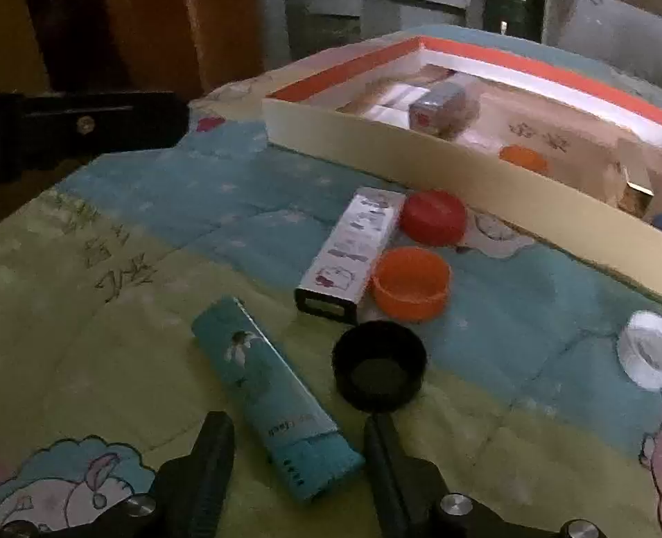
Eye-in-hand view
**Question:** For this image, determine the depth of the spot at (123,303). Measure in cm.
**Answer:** 17.1 cm

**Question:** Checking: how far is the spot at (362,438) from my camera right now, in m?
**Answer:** 0.123 m

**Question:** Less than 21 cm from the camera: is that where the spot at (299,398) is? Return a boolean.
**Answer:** True

